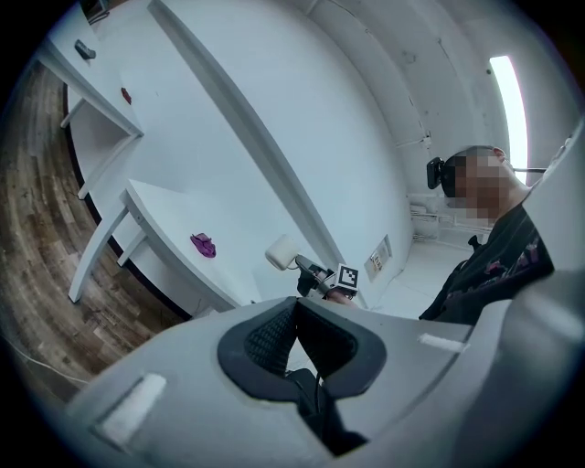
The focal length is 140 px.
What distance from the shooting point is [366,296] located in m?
1.593

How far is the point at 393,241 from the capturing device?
5.542ft

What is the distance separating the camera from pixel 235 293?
515mm

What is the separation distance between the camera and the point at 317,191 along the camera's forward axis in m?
1.042

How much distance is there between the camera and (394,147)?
1453 mm

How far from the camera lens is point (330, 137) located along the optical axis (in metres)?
1.029

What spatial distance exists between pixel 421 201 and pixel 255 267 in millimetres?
2363

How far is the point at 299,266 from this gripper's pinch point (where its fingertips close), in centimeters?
30.6

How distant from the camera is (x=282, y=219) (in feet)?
3.642

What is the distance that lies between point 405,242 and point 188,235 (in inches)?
103.74

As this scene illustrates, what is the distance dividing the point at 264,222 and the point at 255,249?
0.226 meters

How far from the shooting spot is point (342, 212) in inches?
46.46

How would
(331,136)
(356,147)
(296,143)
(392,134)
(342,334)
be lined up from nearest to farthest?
(342,334)
(296,143)
(331,136)
(356,147)
(392,134)

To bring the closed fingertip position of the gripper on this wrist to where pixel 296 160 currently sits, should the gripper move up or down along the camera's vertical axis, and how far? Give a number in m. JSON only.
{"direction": "up", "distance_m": 0.552}

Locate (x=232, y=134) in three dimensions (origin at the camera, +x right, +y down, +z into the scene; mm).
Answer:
(-454, -698, 851)

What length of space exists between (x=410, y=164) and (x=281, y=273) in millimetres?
2101

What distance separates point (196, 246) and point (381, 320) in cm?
62.0

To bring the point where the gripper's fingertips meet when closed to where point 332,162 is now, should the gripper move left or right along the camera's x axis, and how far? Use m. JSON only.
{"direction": "right", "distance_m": 0.306}

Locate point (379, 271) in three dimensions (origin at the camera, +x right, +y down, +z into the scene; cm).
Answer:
(115.8, 56.1, 167.2)

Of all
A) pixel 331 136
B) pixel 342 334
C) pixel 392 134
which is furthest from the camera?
pixel 392 134

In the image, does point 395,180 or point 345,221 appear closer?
point 345,221

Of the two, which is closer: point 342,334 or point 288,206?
point 342,334

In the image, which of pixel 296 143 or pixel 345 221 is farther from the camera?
pixel 345 221

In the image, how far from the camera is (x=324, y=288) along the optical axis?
1.168 ft

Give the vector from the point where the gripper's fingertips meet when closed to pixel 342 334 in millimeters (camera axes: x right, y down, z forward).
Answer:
(18, 2, -48)

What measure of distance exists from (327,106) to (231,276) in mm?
1502

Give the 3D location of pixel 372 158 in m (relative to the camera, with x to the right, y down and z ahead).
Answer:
(0.837, -0.768, 1.281)
